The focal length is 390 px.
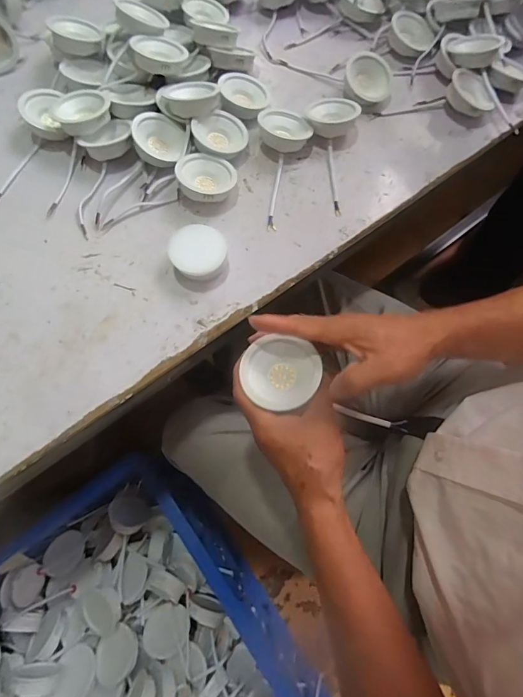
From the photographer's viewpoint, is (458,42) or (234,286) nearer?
(234,286)

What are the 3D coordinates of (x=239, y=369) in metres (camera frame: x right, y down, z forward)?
(-0.020, 0.013, 0.363)

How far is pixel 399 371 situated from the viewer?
0.300 meters

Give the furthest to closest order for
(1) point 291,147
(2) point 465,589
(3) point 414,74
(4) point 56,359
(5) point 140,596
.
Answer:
(5) point 140,596 > (3) point 414,74 > (1) point 291,147 > (4) point 56,359 > (2) point 465,589

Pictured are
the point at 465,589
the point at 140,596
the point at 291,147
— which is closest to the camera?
the point at 465,589

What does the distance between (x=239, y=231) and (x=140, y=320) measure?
0.508 feet

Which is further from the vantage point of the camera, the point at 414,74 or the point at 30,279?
the point at 414,74

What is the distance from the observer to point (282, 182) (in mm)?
473

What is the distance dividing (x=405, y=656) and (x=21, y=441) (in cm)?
36.8

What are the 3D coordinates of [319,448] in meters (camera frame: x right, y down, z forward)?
(0.048, 0.075, 0.333)

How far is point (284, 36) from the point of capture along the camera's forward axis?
0.542m

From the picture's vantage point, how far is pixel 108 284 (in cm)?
43.7

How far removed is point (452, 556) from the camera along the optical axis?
332mm

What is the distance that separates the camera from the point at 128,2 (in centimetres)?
47.6

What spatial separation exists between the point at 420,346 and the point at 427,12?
0.567m

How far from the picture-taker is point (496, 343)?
339mm

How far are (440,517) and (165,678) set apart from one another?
57.0cm

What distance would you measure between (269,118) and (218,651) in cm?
81.6

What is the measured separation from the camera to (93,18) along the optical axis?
1.950 feet

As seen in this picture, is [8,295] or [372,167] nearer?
[8,295]

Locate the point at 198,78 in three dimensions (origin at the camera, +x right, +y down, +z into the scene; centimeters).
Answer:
(-8.5, -36.8, 48.2)

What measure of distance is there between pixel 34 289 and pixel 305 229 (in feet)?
1.036

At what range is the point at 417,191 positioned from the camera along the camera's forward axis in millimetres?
474
